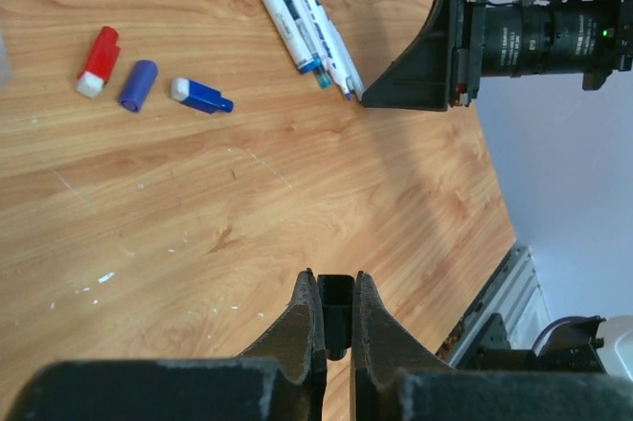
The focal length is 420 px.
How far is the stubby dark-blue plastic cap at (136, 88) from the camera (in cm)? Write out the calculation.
Actual size ~ 3.2 cm
Edges: (126, 109), (150, 61)
Apparent size = sqrt((150 - 126)**2 + (109 - 61)**2) = 54 px
Depth = focal length * actual size / apparent size = 420 * 3.2 / 54 = 24.9 cm
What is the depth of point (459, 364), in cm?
47.6
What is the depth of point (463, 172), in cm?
56.7
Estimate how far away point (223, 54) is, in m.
0.292
